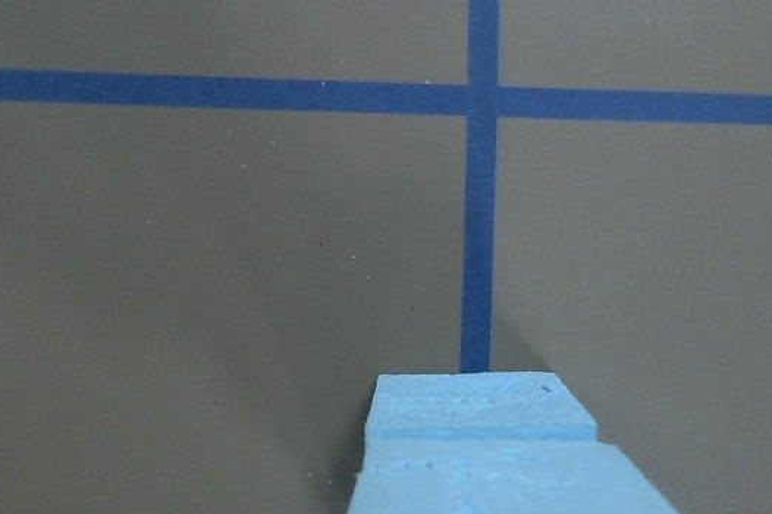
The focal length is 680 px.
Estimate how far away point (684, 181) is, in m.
0.23
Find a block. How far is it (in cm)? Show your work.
Position in the image: (489, 404)
Edges: (371, 409), (581, 405)
Apparent size = sqrt((581 - 371)**2 + (409 - 405)**2) = 210 px
True size ~ 5.8 cm
Depth = focal length * true size / apparent size = 680 * 5.8 / 210 = 18.8 cm
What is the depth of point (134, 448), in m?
0.22
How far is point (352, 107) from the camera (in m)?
0.22
